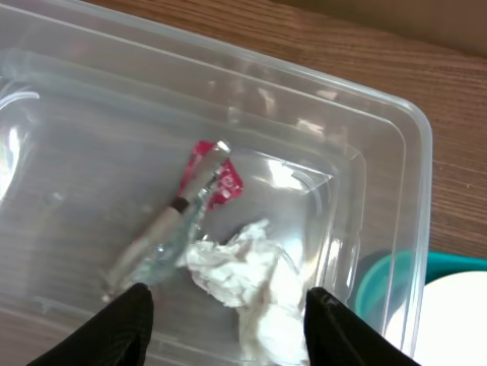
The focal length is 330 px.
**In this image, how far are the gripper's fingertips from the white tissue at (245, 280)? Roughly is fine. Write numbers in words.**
five inches

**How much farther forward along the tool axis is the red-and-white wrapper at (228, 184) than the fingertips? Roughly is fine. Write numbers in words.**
six inches

